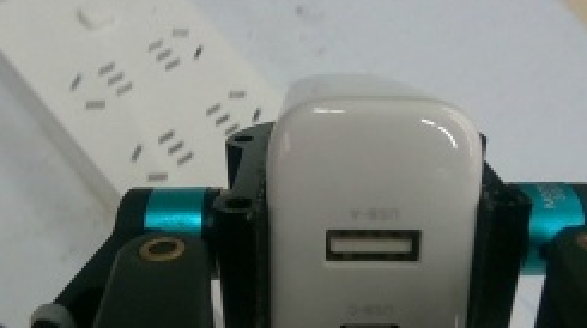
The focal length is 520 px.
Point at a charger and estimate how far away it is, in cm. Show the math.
Position in the image: (374, 161)
Edges: (271, 241), (469, 260)
Apparent size = √((469 - 271)² + (260 - 241)²) = 199 px
True size ≈ 3.4 cm
Depth = focal length × true size / apparent size = 520 × 3.4 / 199 = 8.9 cm
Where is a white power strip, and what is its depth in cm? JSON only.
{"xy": [135, 73], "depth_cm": 22.5}
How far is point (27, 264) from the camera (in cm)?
20.7
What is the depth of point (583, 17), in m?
0.383
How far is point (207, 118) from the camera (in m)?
0.225
